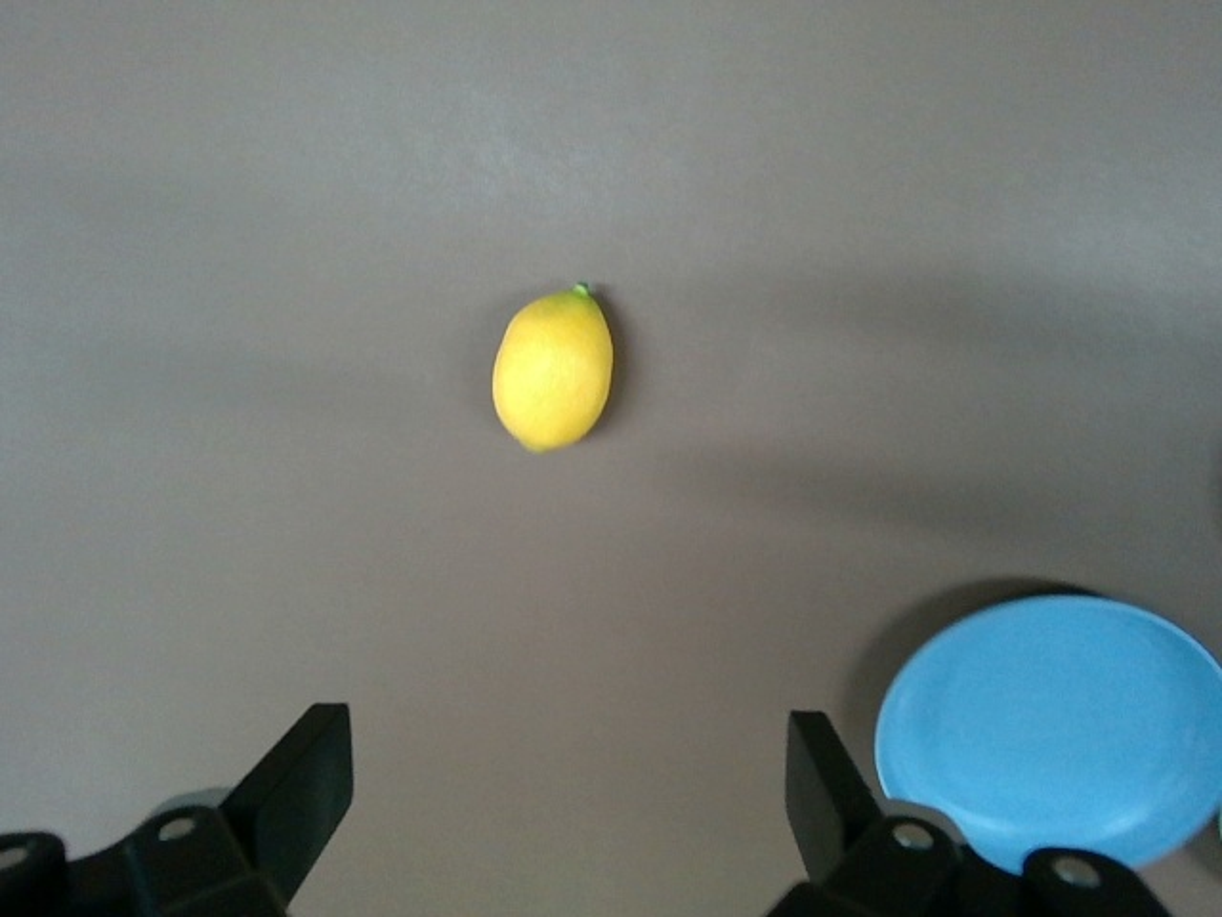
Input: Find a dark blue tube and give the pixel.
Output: dark blue tube not visible
Input: Give your best guess for how wide the yellow lemon is. A rough figure will do.
Output: approx. 7 centimeters
Input: Find the blue plate and give the pixel.
Output: (1054,726)
